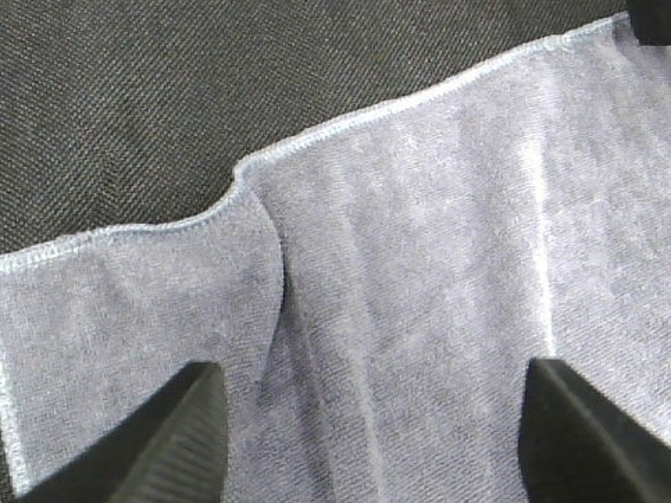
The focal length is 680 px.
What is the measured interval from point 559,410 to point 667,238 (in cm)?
17.1

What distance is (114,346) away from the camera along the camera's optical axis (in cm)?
20.7

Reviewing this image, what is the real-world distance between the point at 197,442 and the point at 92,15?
194mm

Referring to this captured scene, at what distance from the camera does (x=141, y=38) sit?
0.25m

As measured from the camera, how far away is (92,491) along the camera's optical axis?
0.261 feet

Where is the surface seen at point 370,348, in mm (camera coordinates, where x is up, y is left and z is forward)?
(-30, -11, 214)

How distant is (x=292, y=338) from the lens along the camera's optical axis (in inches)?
8.48

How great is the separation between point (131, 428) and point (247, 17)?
7.69 inches

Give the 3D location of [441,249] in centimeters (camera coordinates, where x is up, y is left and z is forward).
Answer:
(0.1, -3.5, 22.8)

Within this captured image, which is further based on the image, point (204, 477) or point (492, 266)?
point (492, 266)

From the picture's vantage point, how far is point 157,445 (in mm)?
90

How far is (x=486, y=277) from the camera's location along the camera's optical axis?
0.23 m

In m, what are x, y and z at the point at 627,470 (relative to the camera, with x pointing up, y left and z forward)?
(-0.026, -0.035, 0.081)

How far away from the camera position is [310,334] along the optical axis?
21.4 cm

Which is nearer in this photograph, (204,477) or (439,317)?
(204,477)

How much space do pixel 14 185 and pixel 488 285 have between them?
0.15 meters

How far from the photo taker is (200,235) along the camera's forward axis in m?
0.22

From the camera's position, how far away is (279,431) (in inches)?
8.19

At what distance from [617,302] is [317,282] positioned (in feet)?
0.34
